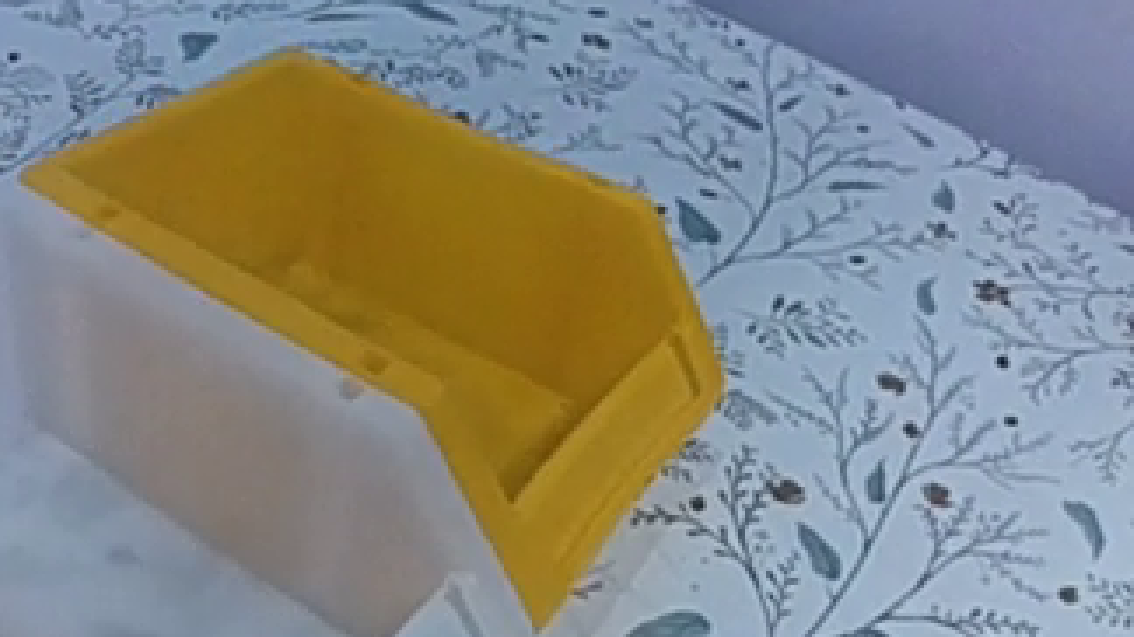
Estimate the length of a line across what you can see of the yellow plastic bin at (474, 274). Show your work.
Actual size ≈ 18.0 cm
Edge pixels: (211, 84), (657, 467)
Size in the image = sqrt((657 - 211)^2 + (467 - 84)^2) = 588 px
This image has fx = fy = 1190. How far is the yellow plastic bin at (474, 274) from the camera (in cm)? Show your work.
Distance from the camera = focal length * actual size / size in the image = 1190 * 18.0 / 588 = 36.4 cm
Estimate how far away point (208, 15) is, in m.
0.58
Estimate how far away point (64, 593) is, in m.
0.29
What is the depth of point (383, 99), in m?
0.38
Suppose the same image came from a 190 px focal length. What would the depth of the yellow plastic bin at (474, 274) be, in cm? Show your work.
Distance from the camera = focal length * actual size / size in the image = 190 * 18.0 / 588 = 5.8 cm
